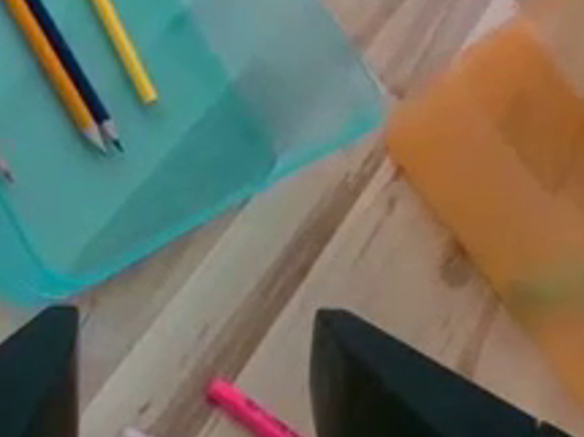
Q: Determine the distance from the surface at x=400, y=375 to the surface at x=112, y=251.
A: approximately 30.3 cm
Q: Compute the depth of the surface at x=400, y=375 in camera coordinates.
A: approximately 9.0 cm
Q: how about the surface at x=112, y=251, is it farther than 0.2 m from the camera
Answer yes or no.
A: yes
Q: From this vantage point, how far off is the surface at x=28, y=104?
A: approximately 38.0 cm
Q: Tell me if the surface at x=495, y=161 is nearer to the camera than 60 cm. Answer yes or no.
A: yes
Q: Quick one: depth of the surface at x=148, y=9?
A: approximately 43.7 cm
